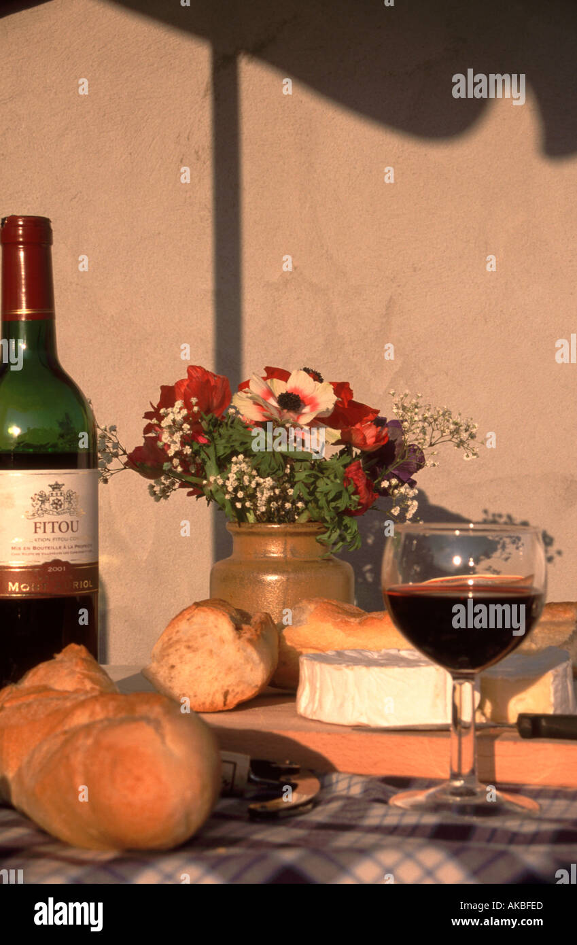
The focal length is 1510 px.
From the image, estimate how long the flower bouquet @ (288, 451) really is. 23.9 cm.
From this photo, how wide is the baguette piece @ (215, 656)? 7.7 cm.
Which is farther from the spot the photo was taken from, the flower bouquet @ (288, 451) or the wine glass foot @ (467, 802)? The flower bouquet.
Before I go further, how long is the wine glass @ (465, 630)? 13.4 cm.
